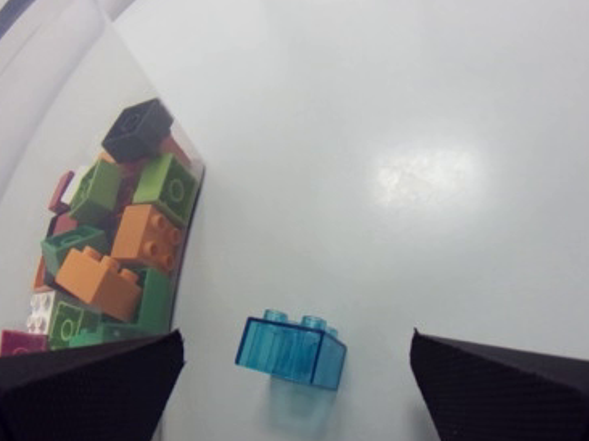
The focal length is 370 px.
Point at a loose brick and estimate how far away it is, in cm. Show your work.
Position in the image: (292, 348)
Edge pixels: (285, 380), (301, 321)
Span in pixels = √((301 - 285)² + (380 - 321)²) = 61 px
Physical span ≈ 2.2 cm
Distance = focal length × physical span / span in pixels = 370 × 2.2 / 61 = 13.3 cm
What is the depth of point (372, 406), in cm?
13.2
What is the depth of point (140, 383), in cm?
7.2
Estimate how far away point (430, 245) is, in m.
0.150
